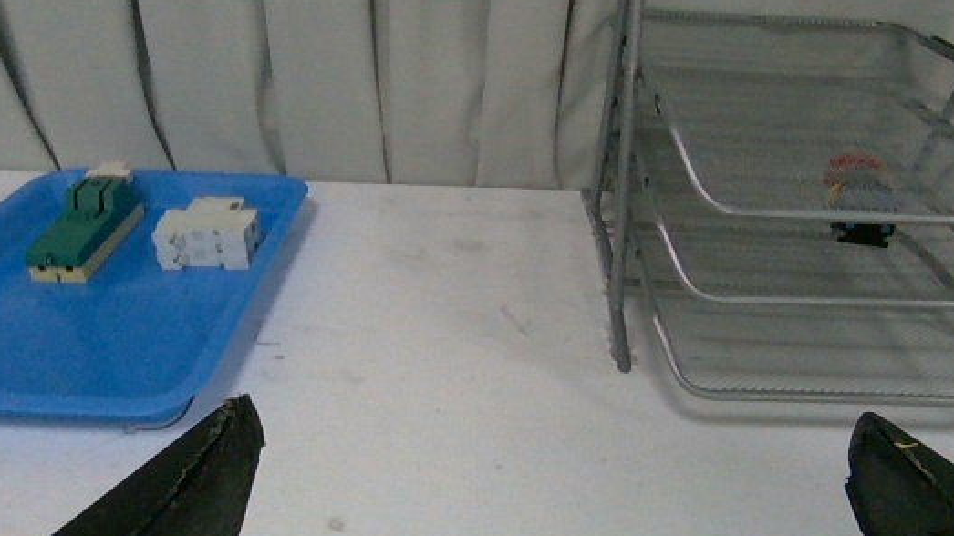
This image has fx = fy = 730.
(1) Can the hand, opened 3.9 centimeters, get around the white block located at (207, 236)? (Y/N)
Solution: N
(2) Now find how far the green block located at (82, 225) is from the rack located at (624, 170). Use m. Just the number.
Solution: 0.445
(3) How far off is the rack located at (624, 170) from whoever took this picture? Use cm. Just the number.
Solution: 50.7
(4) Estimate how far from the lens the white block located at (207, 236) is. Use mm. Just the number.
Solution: 593
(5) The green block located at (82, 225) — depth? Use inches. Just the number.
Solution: 23.8
